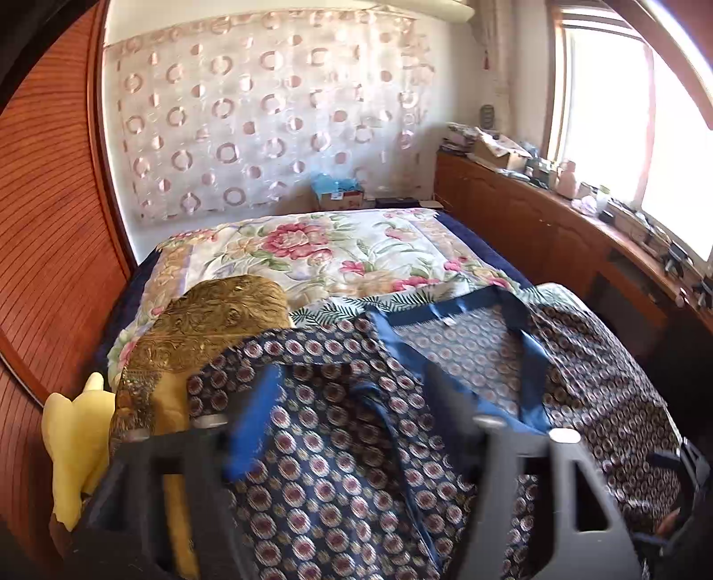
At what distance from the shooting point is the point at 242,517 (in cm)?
12.3

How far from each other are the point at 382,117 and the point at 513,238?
3.923 feet

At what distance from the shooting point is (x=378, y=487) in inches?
7.00

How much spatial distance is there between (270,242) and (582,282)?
1.508 meters

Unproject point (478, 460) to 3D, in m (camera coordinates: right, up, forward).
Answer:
(0.035, -0.044, 0.060)

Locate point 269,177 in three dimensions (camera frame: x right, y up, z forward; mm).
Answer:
(-537, 831, 1682)

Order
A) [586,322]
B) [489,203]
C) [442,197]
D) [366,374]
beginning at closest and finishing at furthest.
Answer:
1. [366,374]
2. [586,322]
3. [489,203]
4. [442,197]

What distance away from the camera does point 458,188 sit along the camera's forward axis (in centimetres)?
180.9

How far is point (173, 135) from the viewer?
127.8cm

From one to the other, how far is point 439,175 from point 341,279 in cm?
163.8

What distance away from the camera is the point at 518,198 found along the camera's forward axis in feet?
4.354

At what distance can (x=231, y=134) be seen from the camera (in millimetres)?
1424

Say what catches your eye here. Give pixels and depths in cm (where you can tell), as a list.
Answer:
- yellow soft toy (76,442)
- floral quilt (312,250): 101.0 cm
- gold patterned cloth (201,326): 24.8 cm
- cluttered wooden cabinet (557,232): 112.7 cm

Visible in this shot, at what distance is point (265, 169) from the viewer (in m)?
1.644

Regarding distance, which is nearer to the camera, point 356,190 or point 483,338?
point 483,338

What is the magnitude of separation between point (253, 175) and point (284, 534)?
190.5 centimetres

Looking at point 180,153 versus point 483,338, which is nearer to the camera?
point 483,338

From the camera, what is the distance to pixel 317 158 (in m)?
1.710
